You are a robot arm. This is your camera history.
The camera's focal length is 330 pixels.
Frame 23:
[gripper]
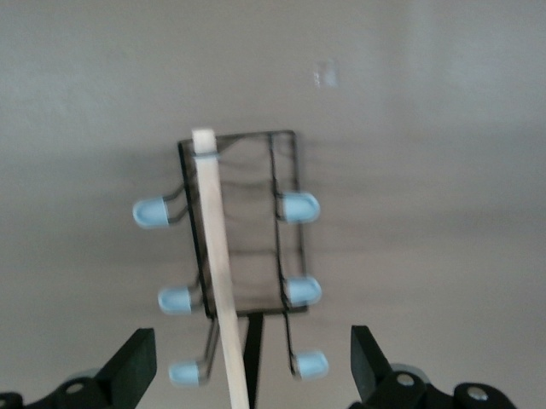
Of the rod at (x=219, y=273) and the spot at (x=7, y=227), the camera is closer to the rod at (x=219, y=273).
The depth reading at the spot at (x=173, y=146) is 37.2 cm.
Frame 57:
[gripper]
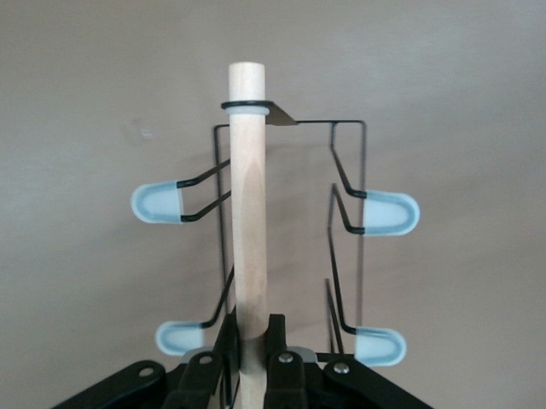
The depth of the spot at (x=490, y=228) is 42.8 cm.
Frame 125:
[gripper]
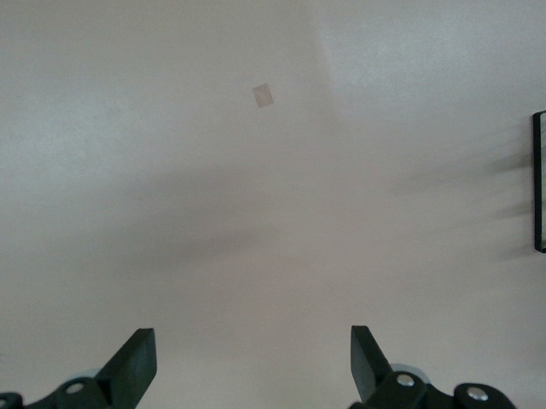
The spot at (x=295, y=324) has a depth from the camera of 58.3 cm.
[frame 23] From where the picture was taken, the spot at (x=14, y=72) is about 35.2 cm away.
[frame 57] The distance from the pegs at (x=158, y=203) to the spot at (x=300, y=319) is 34.5 cm.
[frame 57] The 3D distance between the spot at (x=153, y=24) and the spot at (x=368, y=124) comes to 27.8 cm.
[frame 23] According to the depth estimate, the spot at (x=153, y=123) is 36.5 cm from the camera.
